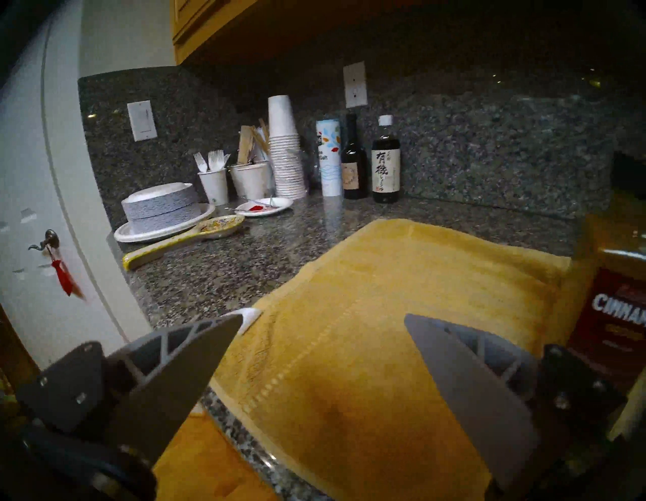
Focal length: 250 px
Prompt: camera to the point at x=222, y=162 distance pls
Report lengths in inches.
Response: 30.3

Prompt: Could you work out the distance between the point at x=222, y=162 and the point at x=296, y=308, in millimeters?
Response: 682

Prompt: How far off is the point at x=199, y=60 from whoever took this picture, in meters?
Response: 0.647

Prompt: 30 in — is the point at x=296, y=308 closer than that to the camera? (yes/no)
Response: Yes

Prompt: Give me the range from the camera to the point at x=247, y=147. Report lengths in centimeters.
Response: 82.8

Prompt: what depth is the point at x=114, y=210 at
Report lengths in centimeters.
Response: 62.8

